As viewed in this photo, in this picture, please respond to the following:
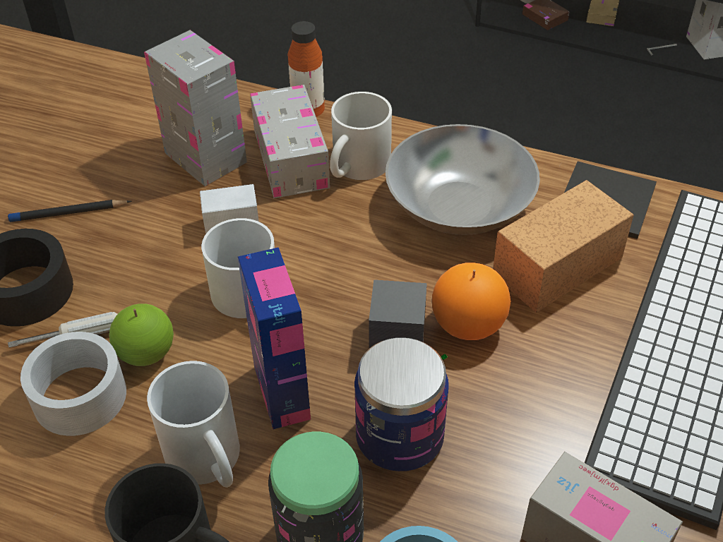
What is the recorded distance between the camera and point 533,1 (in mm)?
2543

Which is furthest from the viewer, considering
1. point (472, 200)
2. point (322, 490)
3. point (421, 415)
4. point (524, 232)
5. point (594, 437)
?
point (472, 200)

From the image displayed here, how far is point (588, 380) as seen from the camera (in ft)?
3.347

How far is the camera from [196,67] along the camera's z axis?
1134 millimetres

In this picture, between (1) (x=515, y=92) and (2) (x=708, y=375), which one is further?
(1) (x=515, y=92)

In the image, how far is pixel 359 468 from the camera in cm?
83.9

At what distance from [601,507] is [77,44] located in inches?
40.03

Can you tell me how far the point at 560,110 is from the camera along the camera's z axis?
7.532 feet

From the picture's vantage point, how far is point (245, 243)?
3.612 feet

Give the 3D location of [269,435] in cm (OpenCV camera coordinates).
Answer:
(-9.2, 16.4, 97.9)

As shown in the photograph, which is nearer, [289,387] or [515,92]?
[289,387]

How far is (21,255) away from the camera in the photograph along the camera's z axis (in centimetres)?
112.4

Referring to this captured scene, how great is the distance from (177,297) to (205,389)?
187mm

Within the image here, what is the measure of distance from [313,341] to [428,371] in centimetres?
19.9

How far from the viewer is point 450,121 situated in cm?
227.4

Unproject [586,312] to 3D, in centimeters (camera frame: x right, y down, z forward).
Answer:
(24.8, 4.6, 108.2)

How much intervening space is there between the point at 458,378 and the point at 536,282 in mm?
135
